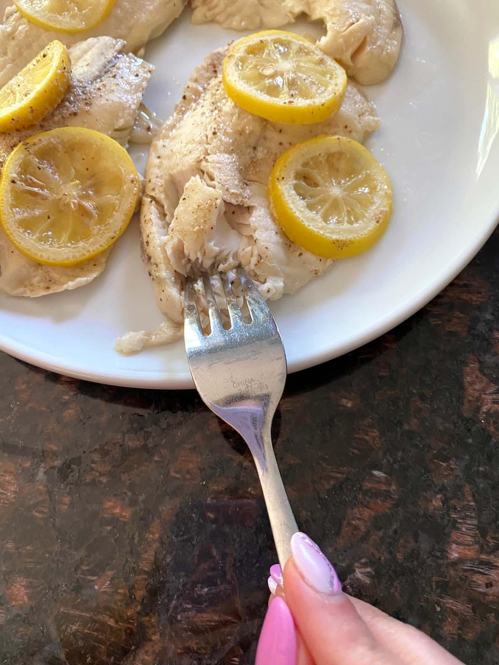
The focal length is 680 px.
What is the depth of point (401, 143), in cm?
26.2
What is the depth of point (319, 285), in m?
0.243
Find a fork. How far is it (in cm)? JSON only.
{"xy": [242, 382], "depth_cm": 21.1}
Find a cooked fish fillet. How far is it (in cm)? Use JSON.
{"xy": [226, 191], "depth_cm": 24.6}
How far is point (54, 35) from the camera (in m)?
0.291
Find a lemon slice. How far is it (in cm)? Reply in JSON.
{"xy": [283, 78], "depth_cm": 24.8}
